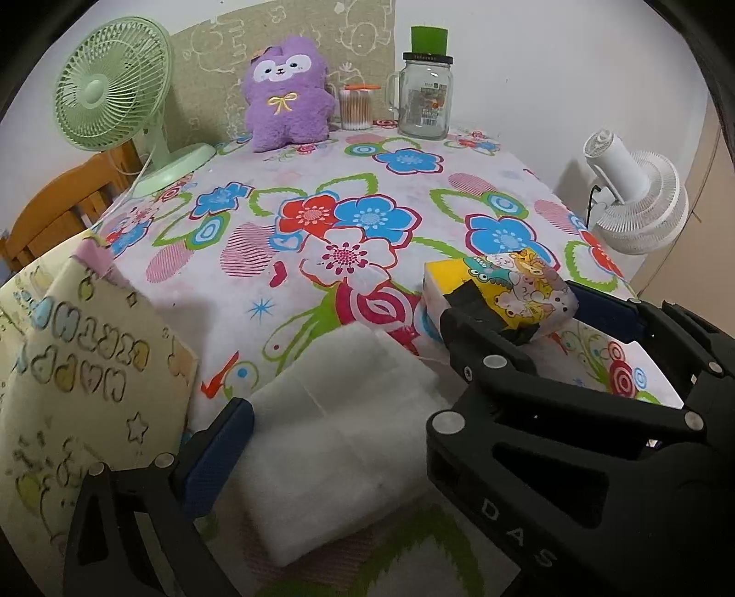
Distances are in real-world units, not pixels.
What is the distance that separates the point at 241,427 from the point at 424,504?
0.080 metres

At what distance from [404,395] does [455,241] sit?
134 millimetres

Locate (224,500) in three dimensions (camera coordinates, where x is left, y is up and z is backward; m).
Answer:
(0.064, -0.079, -0.094)

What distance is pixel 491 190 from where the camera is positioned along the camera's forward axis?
25.1 centimetres

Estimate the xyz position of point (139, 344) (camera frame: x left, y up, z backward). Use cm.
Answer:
(9.5, -1.0, -8.7)

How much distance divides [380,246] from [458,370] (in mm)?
123

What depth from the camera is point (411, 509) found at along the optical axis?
0.097m

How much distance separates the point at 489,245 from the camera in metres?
0.194

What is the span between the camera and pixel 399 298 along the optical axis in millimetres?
163

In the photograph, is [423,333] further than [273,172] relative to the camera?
No

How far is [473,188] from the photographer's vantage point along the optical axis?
0.251 metres

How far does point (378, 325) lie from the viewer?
0.495 ft

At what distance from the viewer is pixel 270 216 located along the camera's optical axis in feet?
0.724

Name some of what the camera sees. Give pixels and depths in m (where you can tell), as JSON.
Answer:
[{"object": "yellow birthday-print bag", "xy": [69, 377]}, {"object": "folded white cloth", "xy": [340, 432], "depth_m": 0.102}]

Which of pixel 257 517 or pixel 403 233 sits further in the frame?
pixel 403 233

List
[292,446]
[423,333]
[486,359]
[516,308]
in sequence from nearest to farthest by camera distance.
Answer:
[486,359] → [292,446] → [516,308] → [423,333]

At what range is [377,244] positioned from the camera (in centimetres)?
19.3

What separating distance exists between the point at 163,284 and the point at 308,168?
0.202m
